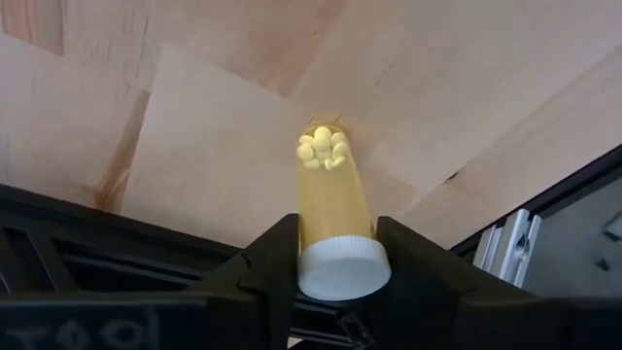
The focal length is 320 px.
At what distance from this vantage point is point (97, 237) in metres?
0.153

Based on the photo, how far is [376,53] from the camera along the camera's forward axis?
0.358 feet

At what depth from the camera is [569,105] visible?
131 mm

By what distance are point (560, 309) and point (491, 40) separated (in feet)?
0.328

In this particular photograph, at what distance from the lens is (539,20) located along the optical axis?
10.5cm

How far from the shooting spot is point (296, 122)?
127 mm

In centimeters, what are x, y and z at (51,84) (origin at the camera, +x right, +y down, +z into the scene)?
(-9.0, -3.2, 10.7)

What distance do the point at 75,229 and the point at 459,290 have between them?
0.166 metres

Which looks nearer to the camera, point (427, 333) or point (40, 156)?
point (427, 333)

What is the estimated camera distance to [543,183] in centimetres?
16.6

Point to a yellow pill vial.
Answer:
[332,208]

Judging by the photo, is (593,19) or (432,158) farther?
(432,158)

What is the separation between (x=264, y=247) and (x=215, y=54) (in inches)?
2.66

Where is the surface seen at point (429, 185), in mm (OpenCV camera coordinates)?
(59, 4, 161)

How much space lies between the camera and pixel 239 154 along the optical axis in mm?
136

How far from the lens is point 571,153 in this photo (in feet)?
0.496

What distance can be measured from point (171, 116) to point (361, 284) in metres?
0.092
